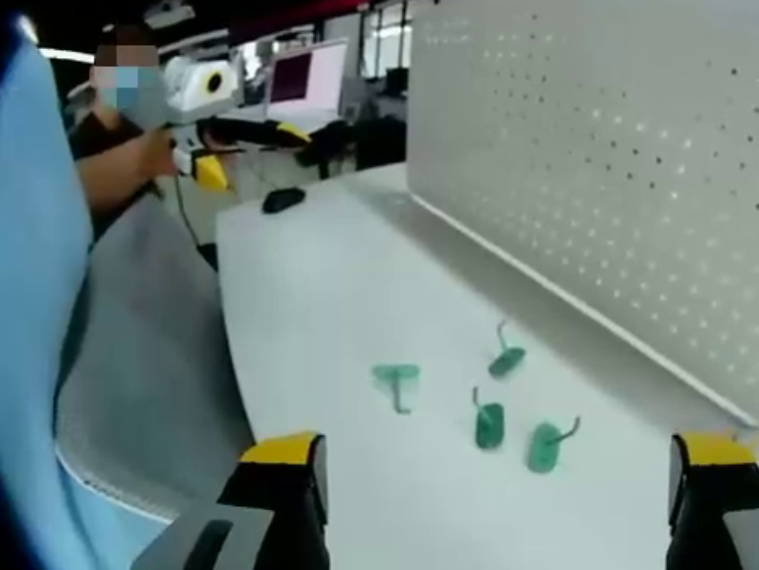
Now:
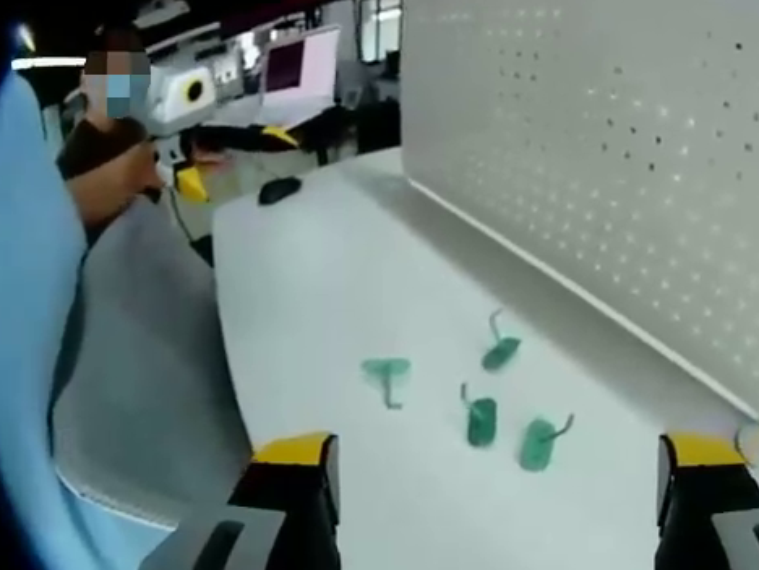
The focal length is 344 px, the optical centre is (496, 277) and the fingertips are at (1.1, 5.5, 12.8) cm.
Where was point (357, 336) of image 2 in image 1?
[364, 343]
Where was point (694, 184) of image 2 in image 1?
[691, 201]
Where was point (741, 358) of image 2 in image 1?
[736, 366]
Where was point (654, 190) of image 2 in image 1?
[653, 208]
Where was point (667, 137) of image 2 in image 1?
[666, 157]
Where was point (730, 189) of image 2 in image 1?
[725, 205]
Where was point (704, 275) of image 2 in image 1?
[701, 288]
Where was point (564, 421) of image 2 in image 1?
[571, 424]
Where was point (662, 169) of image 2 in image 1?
[661, 188]
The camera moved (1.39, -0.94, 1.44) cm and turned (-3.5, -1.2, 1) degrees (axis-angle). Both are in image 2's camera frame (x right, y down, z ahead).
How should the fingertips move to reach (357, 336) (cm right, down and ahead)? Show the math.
Match in image 1: (364, 343)
Lens distortion: too large to triangulate
Estimated depth ≈ 32.9 cm
Right of the camera ≈ -14.3 cm
Down from the camera ≈ 6.1 cm
Offset = (right, down, depth) - fingertips = (-14.3, 6.1, 32.9) - (1.1, 5.5, 12.8) = (-15.4, 0.6, 20.1) cm
Between the fingers? no
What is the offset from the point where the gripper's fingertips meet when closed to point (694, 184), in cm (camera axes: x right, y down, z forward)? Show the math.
Match in image 1: (691, 201)
Lens distortion: too large to triangulate
Estimated depth ≈ 24.8 cm
Right of the camera ≈ 16.7 cm
Down from the camera ≈ -7.9 cm
Offset = (right, down, depth) - fingertips = (16.7, -7.9, 24.8) - (1.1, 5.5, 12.8) = (15.6, -13.4, 12.0) cm
Between the fingers? no
